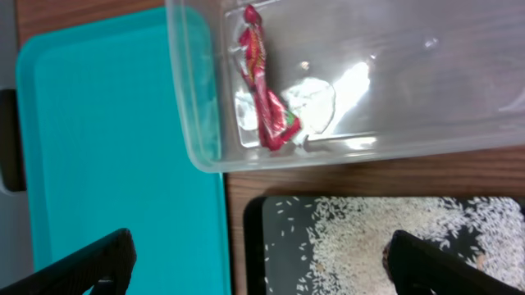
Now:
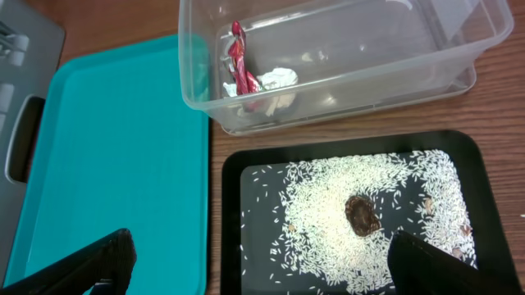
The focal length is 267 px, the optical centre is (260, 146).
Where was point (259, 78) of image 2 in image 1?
[285, 94]
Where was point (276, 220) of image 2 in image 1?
[303, 257]
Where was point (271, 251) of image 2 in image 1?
[298, 287]
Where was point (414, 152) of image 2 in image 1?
[476, 197]
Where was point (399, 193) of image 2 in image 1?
[447, 244]
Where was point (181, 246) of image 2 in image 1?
[203, 271]
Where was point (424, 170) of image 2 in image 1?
[484, 220]
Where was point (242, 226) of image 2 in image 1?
[266, 259]
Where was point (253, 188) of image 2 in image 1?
[278, 221]
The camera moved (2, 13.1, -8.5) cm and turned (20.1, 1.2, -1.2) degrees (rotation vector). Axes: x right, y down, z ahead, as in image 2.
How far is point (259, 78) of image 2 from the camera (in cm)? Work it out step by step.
Match in image 1: (285, 94)
Lens distortion: small
Corrected for the turn = (285, 94) rotated by (-20.1, -1.2, 1.2) degrees = (279, 189)
Shift in y = 189 - 78 = 111 px
Pixels from centre = 189 - 146 = 43 px
Depth = (focal length * move down - pixels from centre * move ahead) / shift = (267 * 13.1 - 43 * (-8.5)) / 111 = (3497.7 - (-365.5)) / 111 = 3863.2 / 111 = 34.8 cm
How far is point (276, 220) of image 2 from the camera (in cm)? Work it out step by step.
Match in image 1: (303, 257)
Lens distortion: small
Corrected for the turn = (303, 257) rotated by (-20.1, -1.2, 1.2) degrees = (303, 393)
Shift in y = 393 - 220 = 173 px
Pixels from centre = 393 - 146 = 247 px
Depth = (focal length * move down - pixels from centre * move ahead) / shift = (267 * 13.1 - 247 * (-8.5)) / 173 = (3497.7 - (-2099.5)) / 173 = 5597.2 / 173 = 32.4 cm
